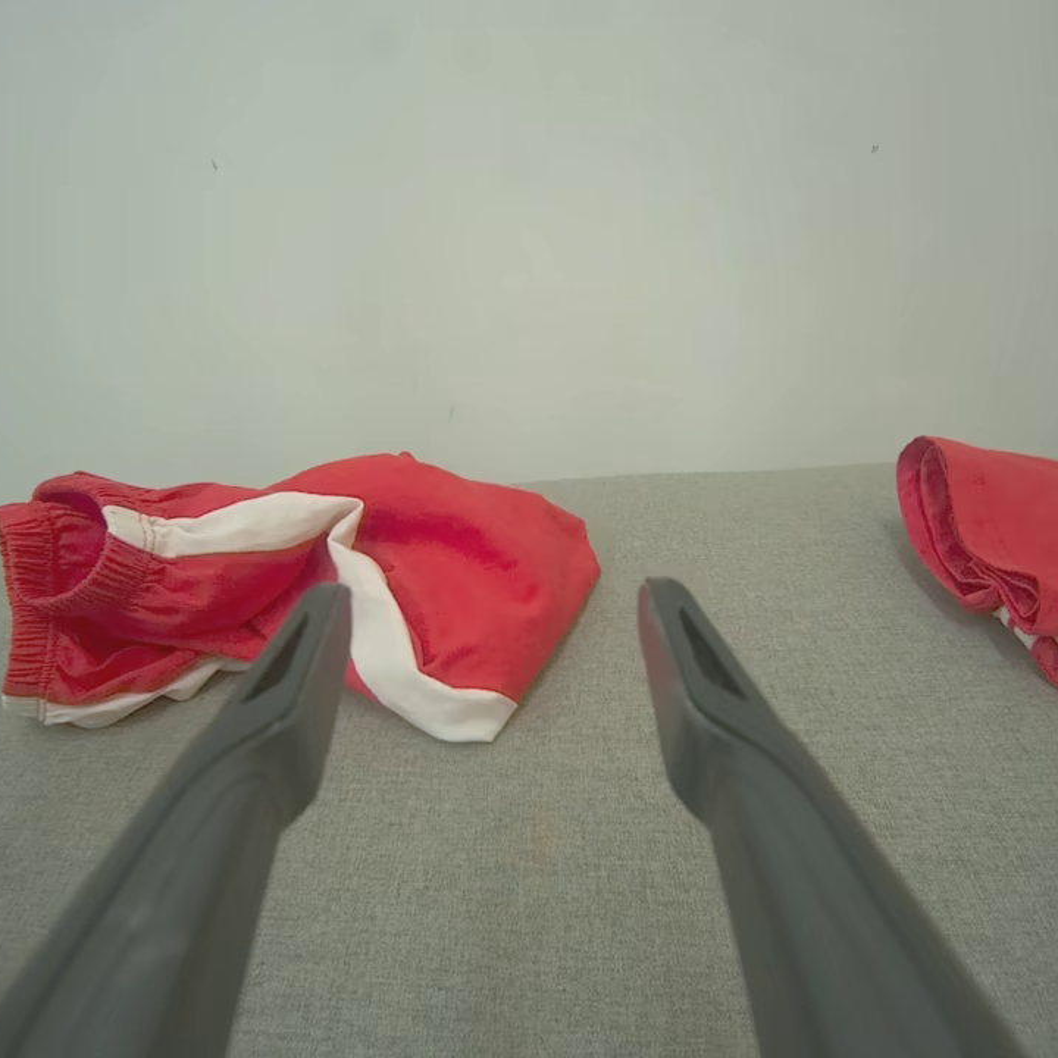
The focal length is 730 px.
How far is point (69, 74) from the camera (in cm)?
61.9
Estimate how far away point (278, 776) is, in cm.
8.1
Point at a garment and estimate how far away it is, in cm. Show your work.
Pixel: (156, 575)
Endpoints: (6, 581), (582, 603)
Size in the image = √((582 − 6)² + (603 − 581)²) = 576 px
Actual size ≈ 22.9 cm
Distance = focal length × actual size / size in the image = 730 × 22.9 / 576 = 29.0 cm
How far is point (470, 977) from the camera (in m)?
0.201
